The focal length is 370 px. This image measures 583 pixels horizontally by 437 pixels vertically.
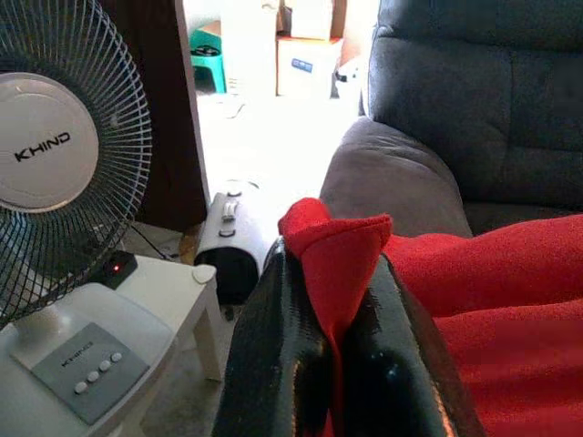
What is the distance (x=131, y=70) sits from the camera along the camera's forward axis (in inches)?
14.70

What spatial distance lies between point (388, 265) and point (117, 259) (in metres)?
0.709

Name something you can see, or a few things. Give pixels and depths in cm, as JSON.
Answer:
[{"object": "white stool", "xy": [168, 289], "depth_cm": 66.7}]

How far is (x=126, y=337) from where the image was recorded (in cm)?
53.2

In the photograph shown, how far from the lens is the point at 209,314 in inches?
28.41

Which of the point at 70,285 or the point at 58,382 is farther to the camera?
the point at 58,382

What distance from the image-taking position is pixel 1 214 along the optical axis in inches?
10.95

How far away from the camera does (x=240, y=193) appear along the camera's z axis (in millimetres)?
1070

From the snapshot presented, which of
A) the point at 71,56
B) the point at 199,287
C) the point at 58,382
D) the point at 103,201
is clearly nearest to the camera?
the point at 71,56

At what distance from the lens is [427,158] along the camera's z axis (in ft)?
2.353

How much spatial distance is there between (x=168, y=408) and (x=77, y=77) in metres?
0.729

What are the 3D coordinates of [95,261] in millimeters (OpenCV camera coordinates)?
(-210, 46, 388)

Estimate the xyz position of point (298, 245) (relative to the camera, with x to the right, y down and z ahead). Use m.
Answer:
(0.001, 0.005, 0.067)

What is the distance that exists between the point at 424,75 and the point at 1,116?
2.300ft

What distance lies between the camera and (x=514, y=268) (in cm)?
9.9

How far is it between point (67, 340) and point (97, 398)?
9.6 cm

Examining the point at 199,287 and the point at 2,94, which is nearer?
the point at 2,94

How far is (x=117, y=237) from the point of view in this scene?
0.408 metres
